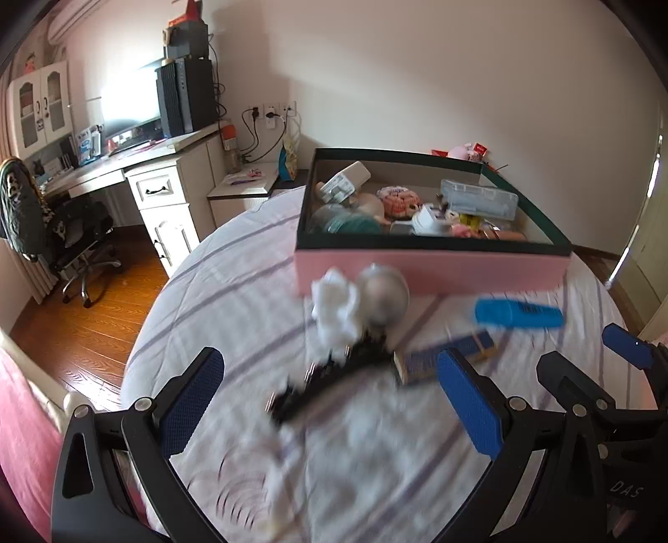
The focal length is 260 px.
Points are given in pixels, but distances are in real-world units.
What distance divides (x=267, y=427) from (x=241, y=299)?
0.11 m

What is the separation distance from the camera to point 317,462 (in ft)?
0.36

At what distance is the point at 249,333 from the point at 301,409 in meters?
0.07

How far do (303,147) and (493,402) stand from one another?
1388 millimetres

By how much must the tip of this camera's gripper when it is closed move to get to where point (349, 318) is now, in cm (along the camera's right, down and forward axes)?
(1.3, -0.9, 1.8)

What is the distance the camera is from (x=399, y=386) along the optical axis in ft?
0.48

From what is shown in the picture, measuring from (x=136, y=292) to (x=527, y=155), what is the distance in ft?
8.13

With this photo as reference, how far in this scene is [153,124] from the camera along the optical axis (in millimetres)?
1004

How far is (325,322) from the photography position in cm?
15.3

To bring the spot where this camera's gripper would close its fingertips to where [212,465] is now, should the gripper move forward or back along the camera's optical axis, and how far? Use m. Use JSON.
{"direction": "back", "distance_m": 0.028}

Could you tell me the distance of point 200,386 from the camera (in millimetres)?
83

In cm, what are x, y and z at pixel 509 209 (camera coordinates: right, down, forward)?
(21.1, -7.6, 23.8)

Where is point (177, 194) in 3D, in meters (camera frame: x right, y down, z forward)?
(-0.597, -0.317, 0.861)

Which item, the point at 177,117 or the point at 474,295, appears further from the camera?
the point at 177,117

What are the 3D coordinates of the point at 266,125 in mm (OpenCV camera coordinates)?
(-312, -767, 1140)

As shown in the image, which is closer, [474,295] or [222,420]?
[222,420]

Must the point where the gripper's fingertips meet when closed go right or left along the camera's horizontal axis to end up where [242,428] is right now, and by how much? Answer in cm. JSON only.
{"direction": "left", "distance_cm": 4.9}

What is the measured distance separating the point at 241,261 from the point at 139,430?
0.643ft

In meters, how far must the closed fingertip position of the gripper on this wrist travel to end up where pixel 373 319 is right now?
0.05

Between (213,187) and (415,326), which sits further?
(213,187)

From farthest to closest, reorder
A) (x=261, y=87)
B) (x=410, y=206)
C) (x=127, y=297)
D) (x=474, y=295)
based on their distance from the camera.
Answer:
1. (x=127, y=297)
2. (x=261, y=87)
3. (x=410, y=206)
4. (x=474, y=295)

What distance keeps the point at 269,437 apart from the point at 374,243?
142 mm

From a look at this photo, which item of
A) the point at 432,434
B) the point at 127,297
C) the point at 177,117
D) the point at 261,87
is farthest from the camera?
the point at 127,297

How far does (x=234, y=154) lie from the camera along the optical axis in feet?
3.78

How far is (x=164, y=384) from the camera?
13.9 centimetres

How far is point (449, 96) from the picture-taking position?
3.232 ft

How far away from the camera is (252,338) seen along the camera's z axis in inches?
6.74
